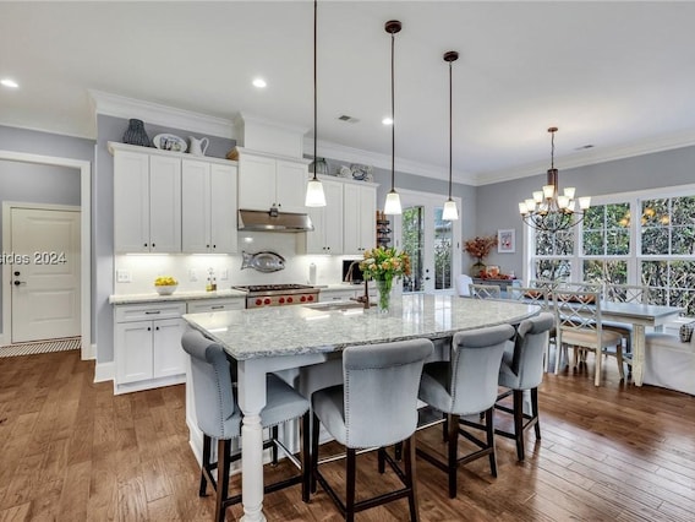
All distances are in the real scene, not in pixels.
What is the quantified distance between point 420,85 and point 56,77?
324 centimetres

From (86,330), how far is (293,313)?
145 inches

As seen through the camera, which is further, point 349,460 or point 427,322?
point 427,322

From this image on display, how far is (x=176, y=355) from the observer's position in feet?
12.6

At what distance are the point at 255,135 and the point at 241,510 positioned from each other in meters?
3.67

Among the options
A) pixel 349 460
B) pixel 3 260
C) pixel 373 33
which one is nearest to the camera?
pixel 349 460

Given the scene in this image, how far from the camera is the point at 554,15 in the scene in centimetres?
240

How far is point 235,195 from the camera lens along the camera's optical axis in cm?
433

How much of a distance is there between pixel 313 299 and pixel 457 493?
9.20 feet

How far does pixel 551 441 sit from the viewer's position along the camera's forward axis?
2636mm

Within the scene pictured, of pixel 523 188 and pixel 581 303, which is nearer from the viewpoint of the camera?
pixel 581 303

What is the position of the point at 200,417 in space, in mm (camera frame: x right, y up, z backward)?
(-714, -759, -1858)

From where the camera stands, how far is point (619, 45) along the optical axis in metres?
2.72

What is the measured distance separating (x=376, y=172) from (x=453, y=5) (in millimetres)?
3539

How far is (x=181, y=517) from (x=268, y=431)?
62cm

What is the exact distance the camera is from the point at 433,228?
6483mm

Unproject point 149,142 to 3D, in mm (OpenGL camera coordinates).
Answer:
(-2033, 1219, -3965)

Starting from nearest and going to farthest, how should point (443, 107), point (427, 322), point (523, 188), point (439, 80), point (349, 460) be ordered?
point (349, 460)
point (427, 322)
point (439, 80)
point (443, 107)
point (523, 188)

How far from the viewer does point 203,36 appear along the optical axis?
8.99ft

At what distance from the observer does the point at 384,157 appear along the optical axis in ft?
19.0

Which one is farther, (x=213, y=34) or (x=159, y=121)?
(x=159, y=121)

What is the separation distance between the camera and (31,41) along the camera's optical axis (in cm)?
286

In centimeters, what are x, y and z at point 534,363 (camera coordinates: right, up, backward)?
(120, -65, -236)
